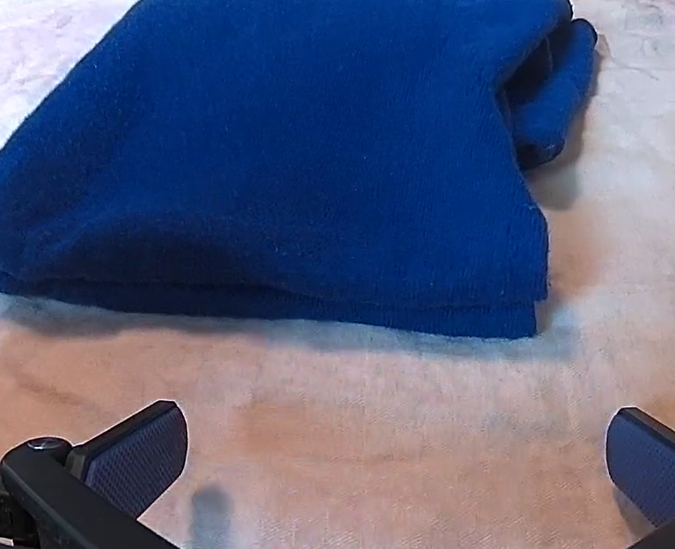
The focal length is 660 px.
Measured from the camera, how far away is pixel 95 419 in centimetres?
17.6

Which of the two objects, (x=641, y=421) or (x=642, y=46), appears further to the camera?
(x=642, y=46)

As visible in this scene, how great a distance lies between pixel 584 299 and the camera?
0.638ft

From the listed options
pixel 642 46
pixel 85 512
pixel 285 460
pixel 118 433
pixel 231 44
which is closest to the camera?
pixel 85 512

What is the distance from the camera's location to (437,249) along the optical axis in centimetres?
17.7

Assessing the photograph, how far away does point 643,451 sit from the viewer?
0.108 metres

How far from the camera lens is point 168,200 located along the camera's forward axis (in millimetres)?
201

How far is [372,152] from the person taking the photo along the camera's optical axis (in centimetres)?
20.6

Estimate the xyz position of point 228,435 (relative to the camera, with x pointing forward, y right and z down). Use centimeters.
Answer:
(17.0, -2.9, 4.3)

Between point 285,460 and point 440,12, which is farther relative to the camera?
point 440,12

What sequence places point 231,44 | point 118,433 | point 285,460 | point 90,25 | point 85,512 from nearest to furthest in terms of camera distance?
point 85,512 < point 118,433 < point 285,460 < point 231,44 < point 90,25

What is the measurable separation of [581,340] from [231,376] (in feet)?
0.334

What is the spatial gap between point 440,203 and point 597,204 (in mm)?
78

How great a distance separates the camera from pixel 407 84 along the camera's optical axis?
9.08 inches

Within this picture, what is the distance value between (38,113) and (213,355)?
126mm

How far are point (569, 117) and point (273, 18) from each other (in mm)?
136

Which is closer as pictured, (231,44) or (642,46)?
(231,44)

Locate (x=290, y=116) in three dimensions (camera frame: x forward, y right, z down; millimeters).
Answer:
(224, -17, -55)

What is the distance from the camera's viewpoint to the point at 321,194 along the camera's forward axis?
197 millimetres

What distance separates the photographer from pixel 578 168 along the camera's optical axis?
24.5cm

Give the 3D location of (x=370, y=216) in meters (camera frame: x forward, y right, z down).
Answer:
(0.189, 0.010, -0.017)

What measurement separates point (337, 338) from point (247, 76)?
113 mm

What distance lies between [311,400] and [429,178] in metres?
0.074
